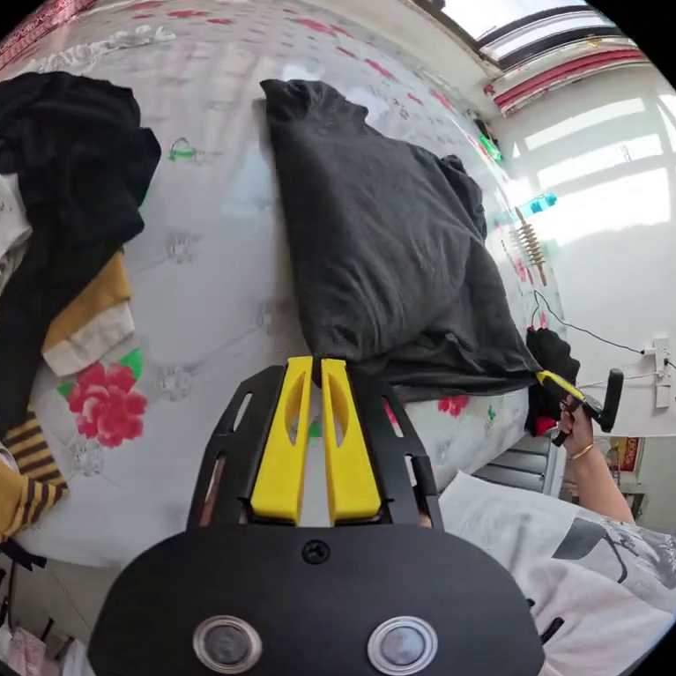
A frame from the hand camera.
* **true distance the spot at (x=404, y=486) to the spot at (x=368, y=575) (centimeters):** 3.0
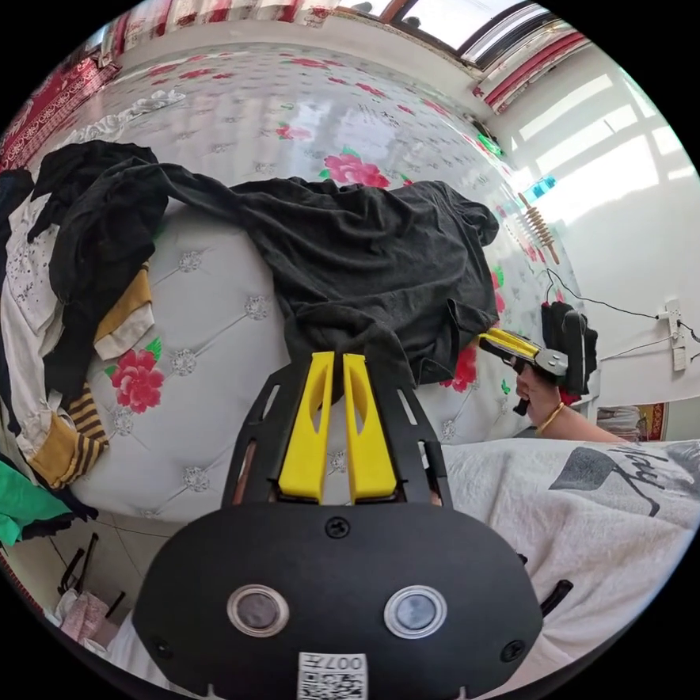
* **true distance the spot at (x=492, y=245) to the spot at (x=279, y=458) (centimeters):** 72.9
